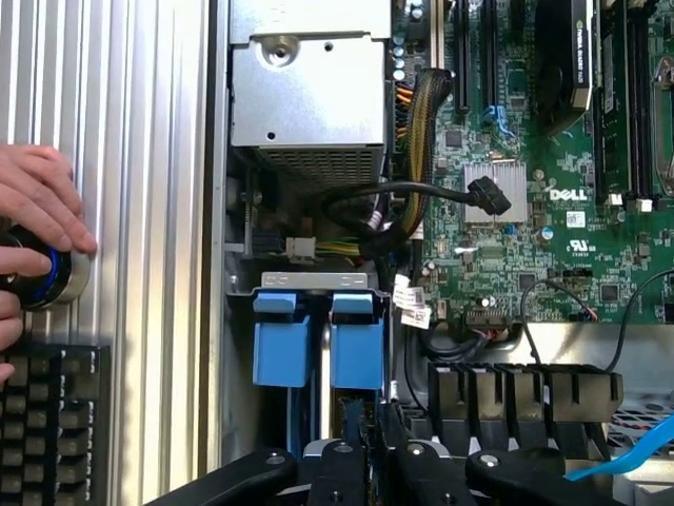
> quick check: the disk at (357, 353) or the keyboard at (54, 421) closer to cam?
The disk
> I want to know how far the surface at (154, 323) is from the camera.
About 34.2 centimetres
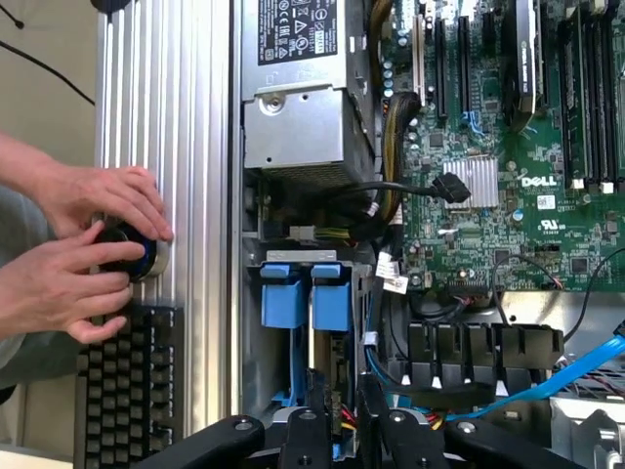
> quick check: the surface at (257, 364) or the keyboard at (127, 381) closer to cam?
The surface at (257, 364)
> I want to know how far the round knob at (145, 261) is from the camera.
About 42.1 centimetres
